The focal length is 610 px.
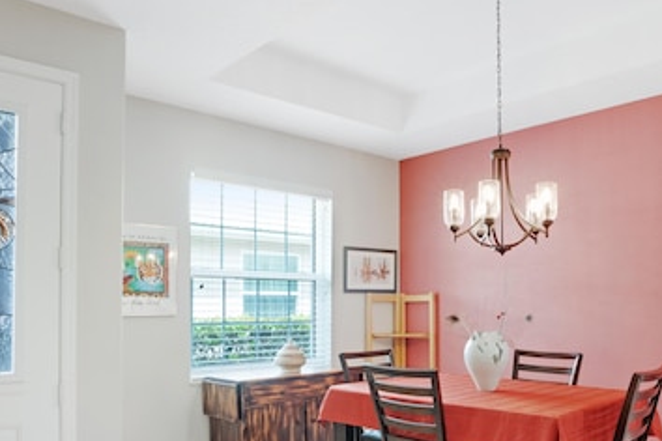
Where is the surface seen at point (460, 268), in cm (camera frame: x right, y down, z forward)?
(109, 40, 502)

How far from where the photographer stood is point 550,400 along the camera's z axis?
2.60m

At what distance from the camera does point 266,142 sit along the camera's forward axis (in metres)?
4.74

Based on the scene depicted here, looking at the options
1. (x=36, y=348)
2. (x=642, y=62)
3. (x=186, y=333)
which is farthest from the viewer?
(x=186, y=333)

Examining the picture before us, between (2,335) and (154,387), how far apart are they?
4.68 ft

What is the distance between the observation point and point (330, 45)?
13.2 feet

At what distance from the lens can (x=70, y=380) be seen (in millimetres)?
2785

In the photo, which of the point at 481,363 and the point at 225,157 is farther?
the point at 225,157

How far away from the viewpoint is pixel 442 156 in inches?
209

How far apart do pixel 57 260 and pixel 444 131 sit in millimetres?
3016

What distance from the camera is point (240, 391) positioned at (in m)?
3.82

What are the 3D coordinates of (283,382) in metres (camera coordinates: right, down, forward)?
(-0.31, 1.09, 4.03)

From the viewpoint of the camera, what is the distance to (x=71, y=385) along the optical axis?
2788 mm

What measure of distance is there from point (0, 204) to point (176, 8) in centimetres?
116

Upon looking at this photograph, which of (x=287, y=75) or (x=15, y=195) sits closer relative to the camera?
(x=15, y=195)

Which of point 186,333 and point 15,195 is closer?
point 15,195

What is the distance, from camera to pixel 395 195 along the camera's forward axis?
18.4 ft

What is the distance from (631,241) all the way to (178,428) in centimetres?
325

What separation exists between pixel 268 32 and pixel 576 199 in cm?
243

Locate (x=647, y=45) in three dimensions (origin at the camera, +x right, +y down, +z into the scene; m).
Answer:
(1.79, -0.97, 3.44)

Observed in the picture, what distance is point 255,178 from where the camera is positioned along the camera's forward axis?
4.62 metres

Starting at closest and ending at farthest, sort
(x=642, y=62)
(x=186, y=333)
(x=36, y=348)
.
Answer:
(x=36, y=348) < (x=642, y=62) < (x=186, y=333)

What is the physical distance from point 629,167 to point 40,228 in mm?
3498
